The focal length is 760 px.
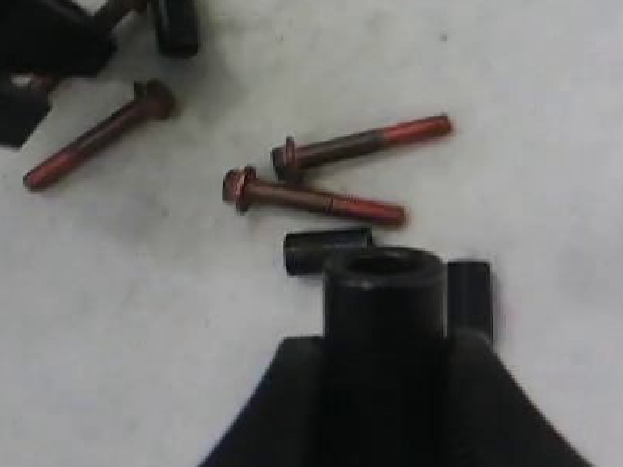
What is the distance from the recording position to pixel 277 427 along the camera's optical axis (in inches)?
3.62

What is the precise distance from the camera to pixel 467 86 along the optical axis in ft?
1.001

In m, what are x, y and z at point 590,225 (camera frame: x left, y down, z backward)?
(-0.107, -0.003, -0.287)

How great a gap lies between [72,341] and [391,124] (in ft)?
0.515

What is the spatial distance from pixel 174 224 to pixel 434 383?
0.760ft

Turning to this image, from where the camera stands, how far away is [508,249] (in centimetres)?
29.3

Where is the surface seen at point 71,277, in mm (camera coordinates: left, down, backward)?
(99, 17, -332)

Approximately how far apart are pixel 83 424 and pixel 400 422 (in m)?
0.244

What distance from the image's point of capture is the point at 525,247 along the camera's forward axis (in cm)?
29.2

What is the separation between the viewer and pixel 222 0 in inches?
13.18

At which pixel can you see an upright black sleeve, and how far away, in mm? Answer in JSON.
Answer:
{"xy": [381, 285], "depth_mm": 103}

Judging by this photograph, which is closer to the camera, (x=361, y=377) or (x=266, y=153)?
(x=361, y=377)

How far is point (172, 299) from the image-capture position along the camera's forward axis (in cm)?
32.1

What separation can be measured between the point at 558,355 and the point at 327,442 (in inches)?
7.78

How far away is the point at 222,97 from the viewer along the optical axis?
32.8 centimetres

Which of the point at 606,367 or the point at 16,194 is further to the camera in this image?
the point at 16,194

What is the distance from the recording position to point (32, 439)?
12.84 inches

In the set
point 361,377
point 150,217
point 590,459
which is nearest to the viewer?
point 361,377
